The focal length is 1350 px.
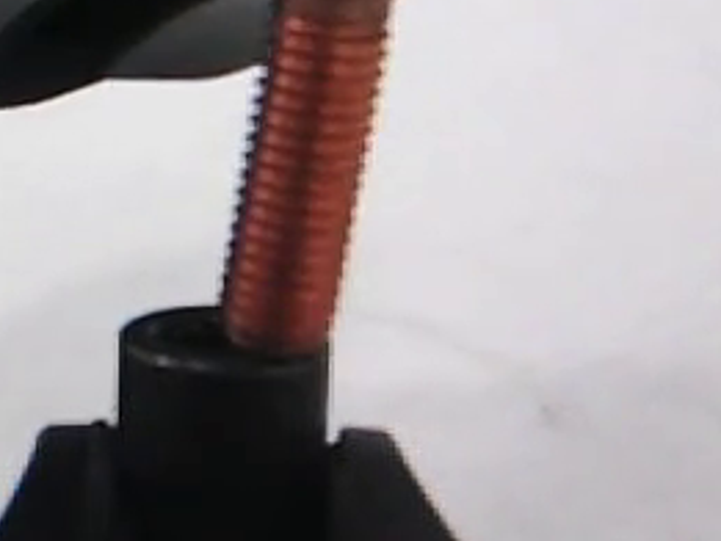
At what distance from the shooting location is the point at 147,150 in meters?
0.487

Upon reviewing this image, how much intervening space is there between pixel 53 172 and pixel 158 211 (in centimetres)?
6.8

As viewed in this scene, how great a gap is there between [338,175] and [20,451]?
0.927ft

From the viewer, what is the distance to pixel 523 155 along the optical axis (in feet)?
1.360

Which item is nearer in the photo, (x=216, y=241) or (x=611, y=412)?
(x=611, y=412)

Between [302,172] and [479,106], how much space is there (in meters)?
0.345

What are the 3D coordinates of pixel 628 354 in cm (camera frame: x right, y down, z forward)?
(6.3, 2.0, 33.5)

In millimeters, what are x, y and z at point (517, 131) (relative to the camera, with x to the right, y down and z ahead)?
(49, -44, 427)

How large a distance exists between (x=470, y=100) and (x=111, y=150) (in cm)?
13.7

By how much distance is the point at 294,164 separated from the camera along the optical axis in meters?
0.106

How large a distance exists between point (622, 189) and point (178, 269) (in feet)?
0.440

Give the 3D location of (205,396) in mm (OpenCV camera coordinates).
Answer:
(-12, 10, 107)

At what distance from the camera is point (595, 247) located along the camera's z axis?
37.1 centimetres

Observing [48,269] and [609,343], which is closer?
[609,343]

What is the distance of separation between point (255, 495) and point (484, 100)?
348mm

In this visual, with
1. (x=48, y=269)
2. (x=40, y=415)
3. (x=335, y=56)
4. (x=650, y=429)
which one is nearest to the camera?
(x=335, y=56)

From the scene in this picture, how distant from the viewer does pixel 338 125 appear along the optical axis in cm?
10.5

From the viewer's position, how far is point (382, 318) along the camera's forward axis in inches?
14.59

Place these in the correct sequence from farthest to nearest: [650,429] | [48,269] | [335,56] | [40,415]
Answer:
[48,269] → [40,415] → [650,429] → [335,56]

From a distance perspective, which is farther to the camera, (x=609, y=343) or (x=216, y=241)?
(x=216, y=241)

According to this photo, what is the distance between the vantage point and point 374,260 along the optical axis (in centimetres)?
39.3

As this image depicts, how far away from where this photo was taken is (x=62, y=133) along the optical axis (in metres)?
0.516

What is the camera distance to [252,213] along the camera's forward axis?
0.355 ft
